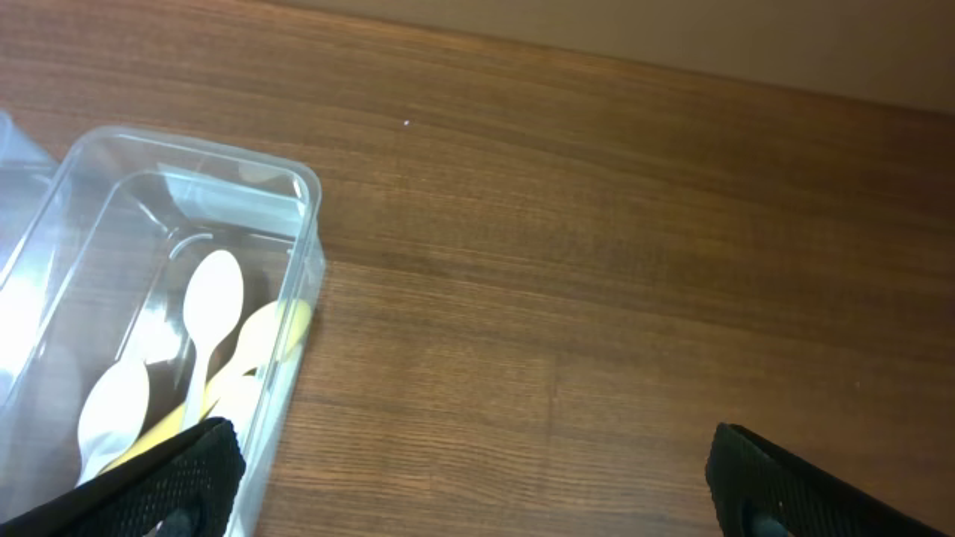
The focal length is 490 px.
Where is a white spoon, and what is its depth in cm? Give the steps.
Location: (117, 402)
Edges: (81, 413), (138, 432)
Span in the image = √((138 − 81)² + (432 − 413)²) = 60 px
Actual span ≈ 3.6 cm
Depth = focal length × actual span / span in the image = 490 × 3.6 / 60 = 29.4 cm
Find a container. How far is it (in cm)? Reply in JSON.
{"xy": [176, 196], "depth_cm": 31.1}
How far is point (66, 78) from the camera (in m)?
0.377
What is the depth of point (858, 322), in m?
0.396
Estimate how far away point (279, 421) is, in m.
0.311
